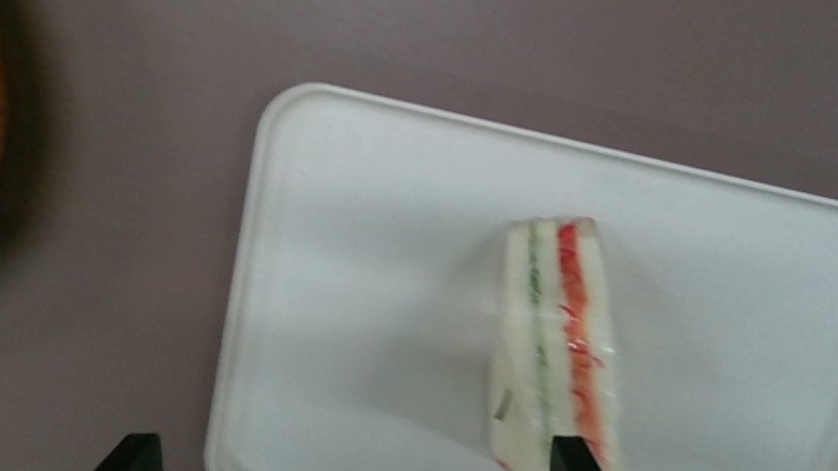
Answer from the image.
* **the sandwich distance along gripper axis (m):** 0.181
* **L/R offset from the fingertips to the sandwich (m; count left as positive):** -0.087
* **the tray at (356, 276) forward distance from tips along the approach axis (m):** 0.221
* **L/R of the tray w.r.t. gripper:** left
